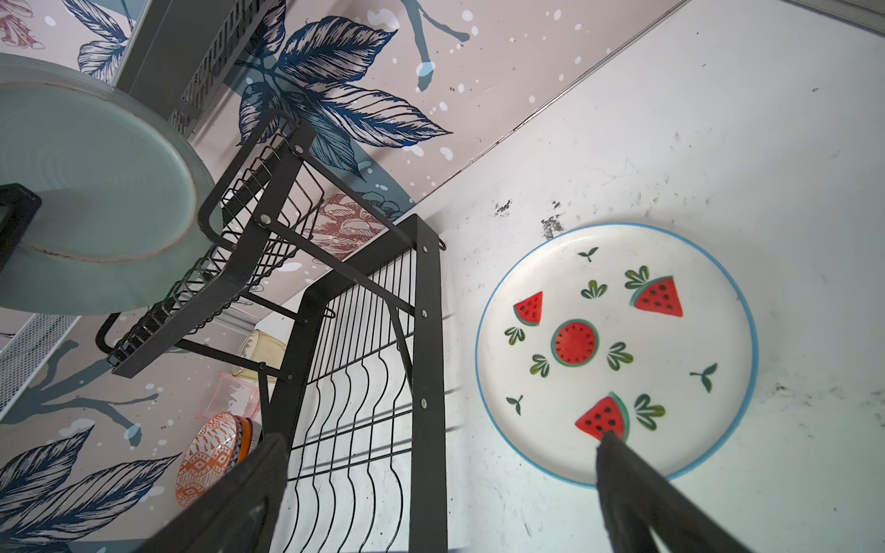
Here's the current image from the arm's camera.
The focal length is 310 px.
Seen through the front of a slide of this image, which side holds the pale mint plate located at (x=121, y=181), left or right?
Left.

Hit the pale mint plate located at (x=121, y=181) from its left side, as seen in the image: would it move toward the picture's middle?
Yes.

